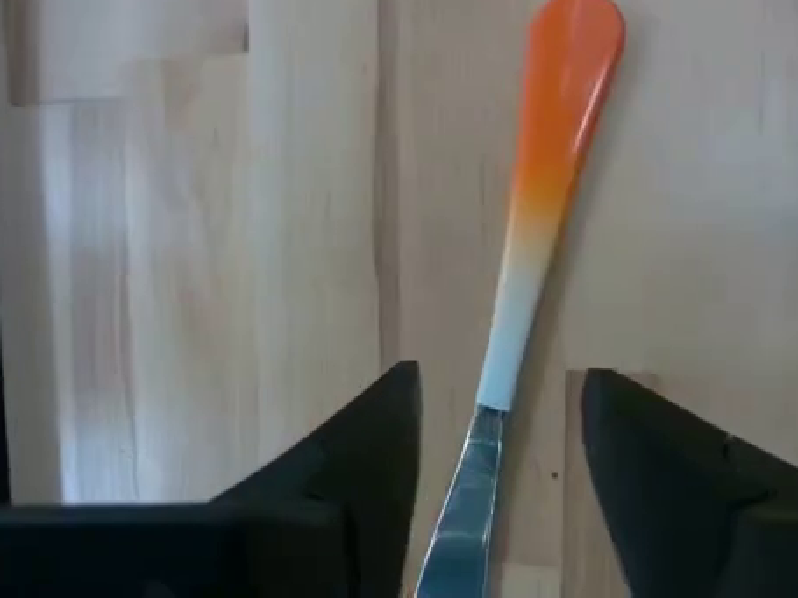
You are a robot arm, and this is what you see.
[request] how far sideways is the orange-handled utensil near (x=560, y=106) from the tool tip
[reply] 1.6 centimetres right.
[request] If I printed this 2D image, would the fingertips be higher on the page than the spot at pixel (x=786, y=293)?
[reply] No.
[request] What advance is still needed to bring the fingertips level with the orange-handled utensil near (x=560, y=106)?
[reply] That'd be 4.5 centimetres.
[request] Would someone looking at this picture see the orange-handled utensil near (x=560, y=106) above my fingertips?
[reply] Yes.
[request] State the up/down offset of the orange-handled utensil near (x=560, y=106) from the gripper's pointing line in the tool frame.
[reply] Looks like 5.0 centimetres up.
